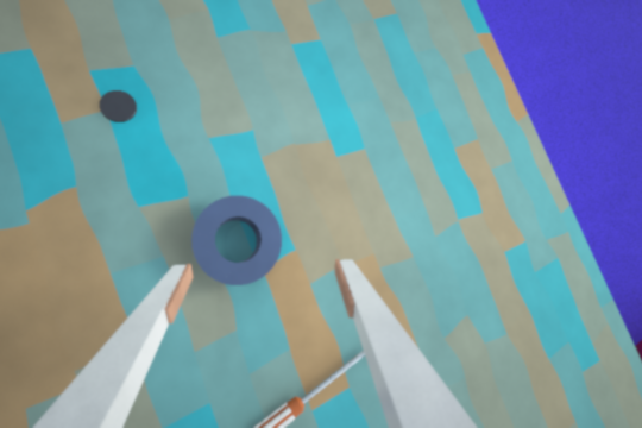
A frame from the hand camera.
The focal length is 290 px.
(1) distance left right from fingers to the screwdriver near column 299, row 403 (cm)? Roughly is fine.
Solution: 2 cm right
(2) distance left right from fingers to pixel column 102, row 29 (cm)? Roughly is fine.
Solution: 12 cm left
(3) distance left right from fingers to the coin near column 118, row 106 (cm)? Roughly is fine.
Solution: 11 cm left
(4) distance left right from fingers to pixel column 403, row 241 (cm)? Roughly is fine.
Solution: 12 cm right
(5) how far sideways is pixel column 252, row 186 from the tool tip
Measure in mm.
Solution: 12 mm left
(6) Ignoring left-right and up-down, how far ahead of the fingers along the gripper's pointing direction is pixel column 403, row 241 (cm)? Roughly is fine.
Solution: ~10 cm
